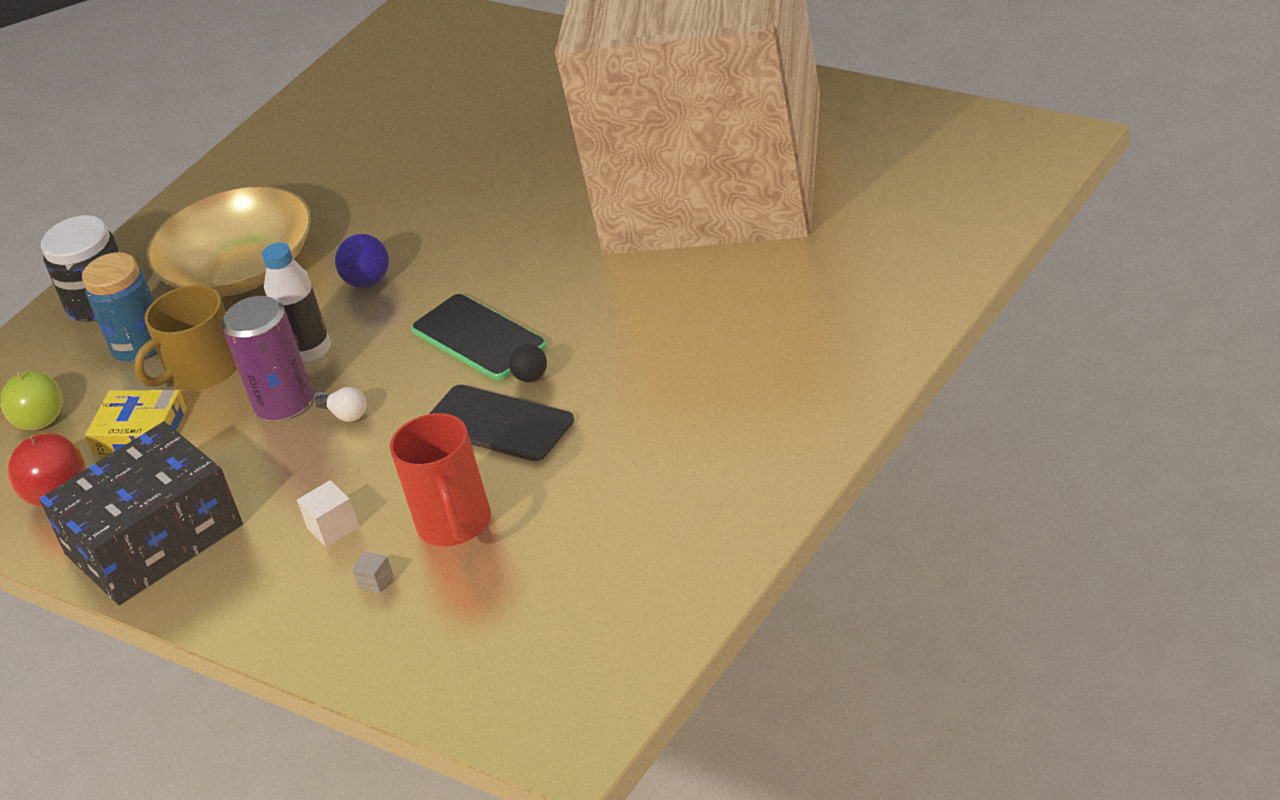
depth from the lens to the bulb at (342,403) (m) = 2.4
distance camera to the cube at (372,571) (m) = 2.2
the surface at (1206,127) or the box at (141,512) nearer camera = box at (141,512)
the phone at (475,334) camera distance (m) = 2.5
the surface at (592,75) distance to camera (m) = 2.4
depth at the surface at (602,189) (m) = 2.5
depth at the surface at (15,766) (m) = 3.1
